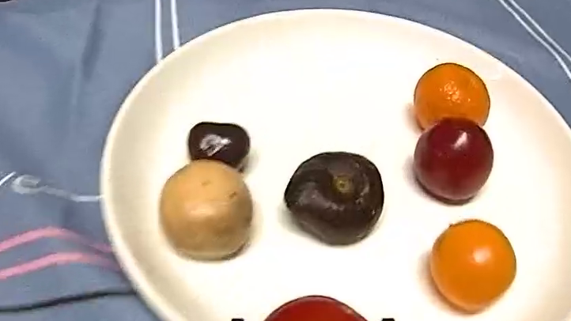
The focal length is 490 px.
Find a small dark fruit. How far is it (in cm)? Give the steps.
Pixel: (452, 153)
Opposite edges: (434, 196), (471, 122)
Size in pixels = √((471 − 434)² + (196 − 122)²) = 83 px
Physical size ≈ 4.2 cm
Depth = focal length × physical size ÷ size in pixels = 490 × 4.2 ÷ 83 = 24.8 cm
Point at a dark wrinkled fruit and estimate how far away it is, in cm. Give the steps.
Pixel: (334, 196)
Opposite edges: (293, 174), (379, 216)
Size in pixels = √((379 − 293)² + (216 − 174)²) = 96 px
Physical size ≈ 4.4 cm
Depth = focal length × physical size ÷ size in pixels = 490 × 4.4 ÷ 96 = 22.5 cm
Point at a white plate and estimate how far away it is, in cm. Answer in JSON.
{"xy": [311, 82], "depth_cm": 29.6}
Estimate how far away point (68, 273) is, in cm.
19.6
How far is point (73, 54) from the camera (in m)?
0.307
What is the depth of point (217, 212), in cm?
20.2
